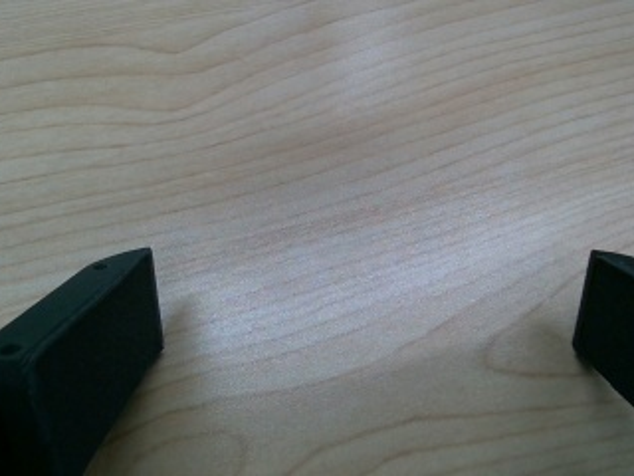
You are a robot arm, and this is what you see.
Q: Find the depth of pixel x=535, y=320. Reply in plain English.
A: Looks like 3.8 inches.
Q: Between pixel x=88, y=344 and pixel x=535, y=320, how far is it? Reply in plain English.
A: Best guess: 3.6 inches.
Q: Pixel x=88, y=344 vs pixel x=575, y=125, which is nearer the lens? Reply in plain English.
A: That would be pixel x=88, y=344.
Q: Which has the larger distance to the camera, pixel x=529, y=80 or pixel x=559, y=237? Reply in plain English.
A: Pixel x=529, y=80 is farther.
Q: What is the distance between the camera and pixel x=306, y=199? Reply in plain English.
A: Approximately 4.5 inches.
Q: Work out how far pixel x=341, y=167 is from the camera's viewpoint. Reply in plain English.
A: Close to 4.6 inches.
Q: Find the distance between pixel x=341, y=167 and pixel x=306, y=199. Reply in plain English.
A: Approximately 0.5 inches.
